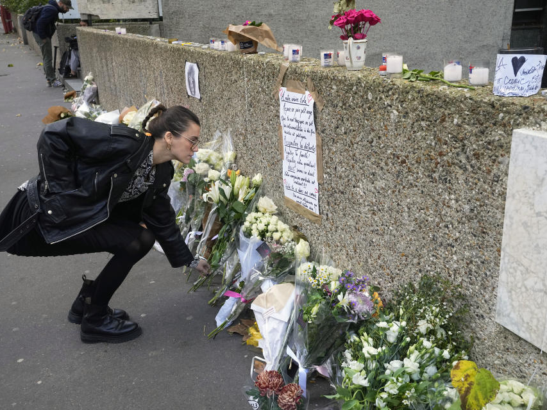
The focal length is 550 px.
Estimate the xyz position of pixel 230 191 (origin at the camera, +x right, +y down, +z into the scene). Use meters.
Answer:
(-0.30, -0.10, 3.79)

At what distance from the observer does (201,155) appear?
421 cm

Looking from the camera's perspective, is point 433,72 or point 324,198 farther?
point 324,198

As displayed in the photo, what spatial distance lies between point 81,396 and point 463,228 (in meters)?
2.00

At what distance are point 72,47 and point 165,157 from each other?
35.4 ft

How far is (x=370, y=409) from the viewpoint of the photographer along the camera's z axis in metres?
2.14

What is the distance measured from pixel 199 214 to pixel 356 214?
5.40 feet

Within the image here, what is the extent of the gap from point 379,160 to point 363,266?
23.8 inches

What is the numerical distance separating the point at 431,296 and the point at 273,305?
2.67 ft

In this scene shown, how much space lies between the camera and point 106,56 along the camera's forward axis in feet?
27.6

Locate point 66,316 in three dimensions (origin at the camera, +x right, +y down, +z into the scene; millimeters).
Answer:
(-1330, 718, 3480)

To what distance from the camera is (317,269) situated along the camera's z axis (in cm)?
282

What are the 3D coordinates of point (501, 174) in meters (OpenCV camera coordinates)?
(0.80, -0.11, 1.93)

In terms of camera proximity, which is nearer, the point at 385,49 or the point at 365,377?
the point at 365,377

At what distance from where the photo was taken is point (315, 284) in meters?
2.66

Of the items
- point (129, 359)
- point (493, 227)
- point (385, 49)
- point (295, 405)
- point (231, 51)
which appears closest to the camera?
point (493, 227)

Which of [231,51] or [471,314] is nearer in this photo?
[471,314]

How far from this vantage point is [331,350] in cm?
259

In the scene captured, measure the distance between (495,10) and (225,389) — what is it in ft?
32.1

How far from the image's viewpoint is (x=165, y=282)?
154 inches

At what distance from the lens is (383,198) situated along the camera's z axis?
255cm

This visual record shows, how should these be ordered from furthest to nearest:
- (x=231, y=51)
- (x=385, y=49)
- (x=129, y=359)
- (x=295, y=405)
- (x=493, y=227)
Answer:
1. (x=385, y=49)
2. (x=231, y=51)
3. (x=129, y=359)
4. (x=295, y=405)
5. (x=493, y=227)

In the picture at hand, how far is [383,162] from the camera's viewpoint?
250 centimetres
